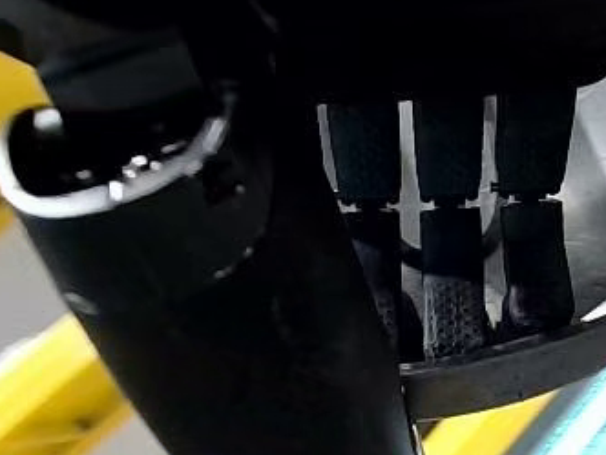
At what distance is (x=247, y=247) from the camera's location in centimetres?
5.8

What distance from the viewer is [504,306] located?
0.348 ft

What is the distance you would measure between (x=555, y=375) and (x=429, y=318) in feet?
0.086

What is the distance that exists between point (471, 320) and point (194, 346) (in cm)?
6.1

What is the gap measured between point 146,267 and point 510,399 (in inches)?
2.89

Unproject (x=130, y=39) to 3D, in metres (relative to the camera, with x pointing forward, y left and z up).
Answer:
(0.057, 0.015, 0.017)

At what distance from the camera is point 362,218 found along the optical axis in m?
0.119

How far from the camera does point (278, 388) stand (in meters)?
0.064

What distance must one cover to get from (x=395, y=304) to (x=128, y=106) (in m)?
0.067

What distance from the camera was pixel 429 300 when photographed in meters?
0.107

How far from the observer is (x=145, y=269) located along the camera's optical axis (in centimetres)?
5.7

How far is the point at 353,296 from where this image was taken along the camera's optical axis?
6.6 centimetres

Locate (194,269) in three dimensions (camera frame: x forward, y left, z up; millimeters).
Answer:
(57, 11, -4)

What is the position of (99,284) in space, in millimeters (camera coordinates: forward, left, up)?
(58, 20, -6)

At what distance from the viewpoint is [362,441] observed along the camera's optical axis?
7.0 cm

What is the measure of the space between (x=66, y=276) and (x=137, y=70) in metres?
0.021

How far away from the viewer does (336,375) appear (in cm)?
6.5
